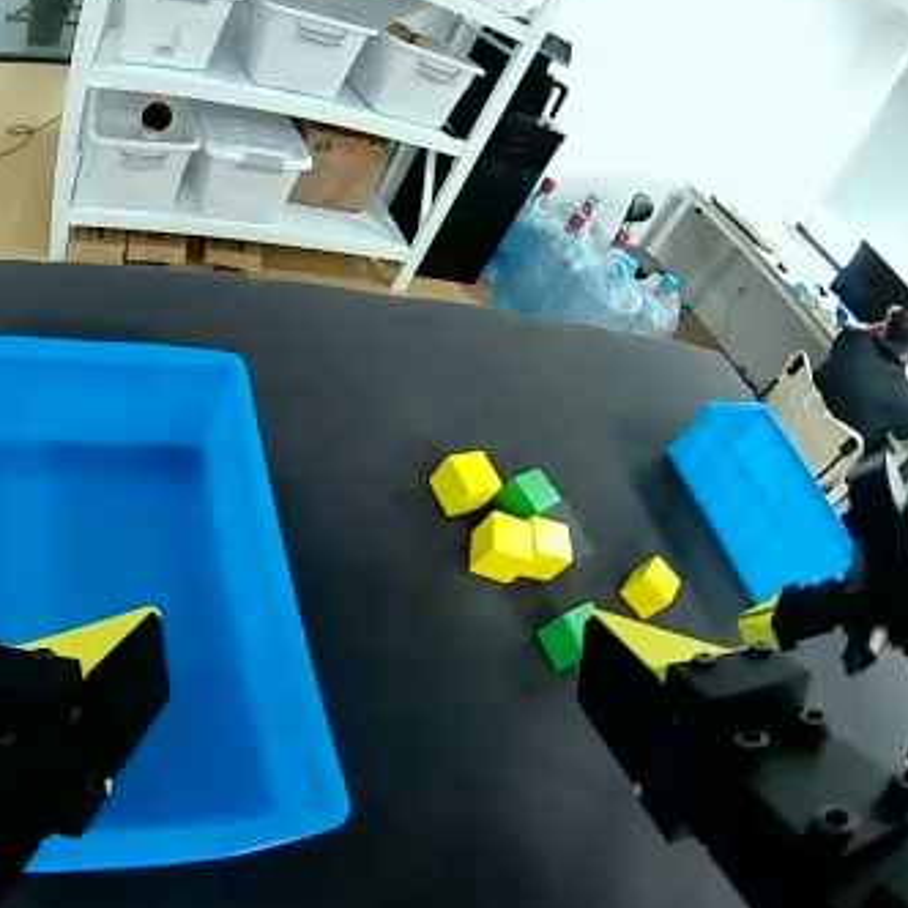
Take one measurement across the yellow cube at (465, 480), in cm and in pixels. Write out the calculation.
True span ≈ 4.4 cm
Edge pixels: (435, 495), (494, 466)
Span in pixels = √((494 - 435)² + (495 - 466)²) = 66 px
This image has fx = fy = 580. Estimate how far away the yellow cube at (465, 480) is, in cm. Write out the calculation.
Depth = focal length × true span / span in pixels = 580 × 4.4 / 66 = 38.7 cm
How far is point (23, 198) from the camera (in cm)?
143.7
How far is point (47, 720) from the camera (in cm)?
6.5
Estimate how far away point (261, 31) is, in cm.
116.9
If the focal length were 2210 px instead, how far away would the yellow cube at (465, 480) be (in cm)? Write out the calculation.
Depth = focal length × true span / span in pixels = 2210 × 4.4 / 66 = 147.3 cm
